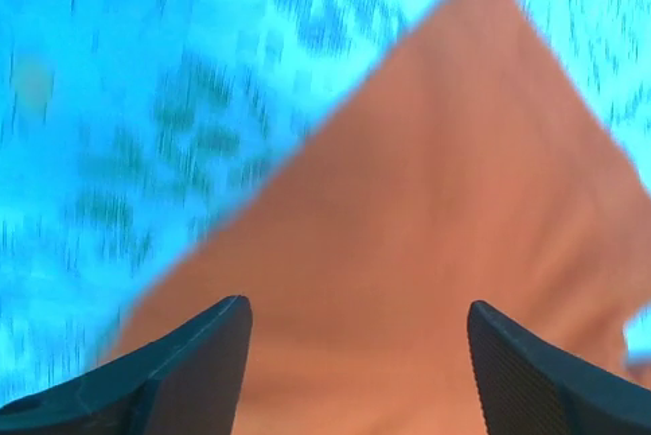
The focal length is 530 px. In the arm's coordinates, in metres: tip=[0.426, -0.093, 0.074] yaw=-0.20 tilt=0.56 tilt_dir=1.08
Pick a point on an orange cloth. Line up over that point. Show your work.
Orange cloth: pixel (467, 181)
Where the gripper would land: (329, 244)
Offset right in the picture ≈ 0.052 m
Offset up in the picture ≈ 0.024 m
Picture right, in the arm's axes = (cos(yaw), sin(yaw)) = (cos(-0.20), sin(-0.20)) = (0.980, -0.199)
Picture up, in the arm's axes = (-sin(yaw), cos(yaw)) = (0.199, 0.980)
Move = offset right × picture right + offset up × picture up = 0.052 × (0.980, -0.199) + 0.024 × (0.199, 0.980) = (0.056, 0.013) m
Goal = tip + move = (0.426, -0.093) + (0.056, 0.013) = (0.482, -0.080) m
Length of the move = √(0.056² + 0.013²) = 0.057 m
Lined up before moving (within 0.02 m)? 0.057 ≥ 0.02, so no
